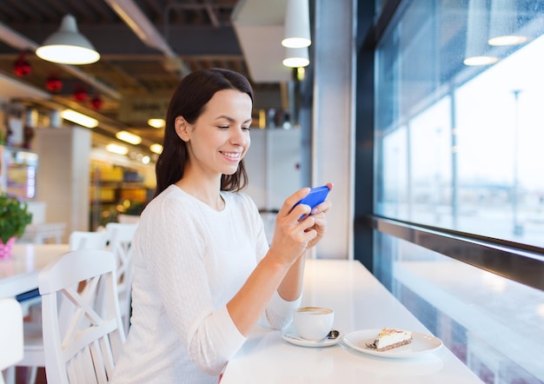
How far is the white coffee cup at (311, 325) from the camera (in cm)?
123.1
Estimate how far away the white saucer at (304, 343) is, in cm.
123.1
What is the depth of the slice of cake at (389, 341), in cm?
118.4
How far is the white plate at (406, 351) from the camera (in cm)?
119.3
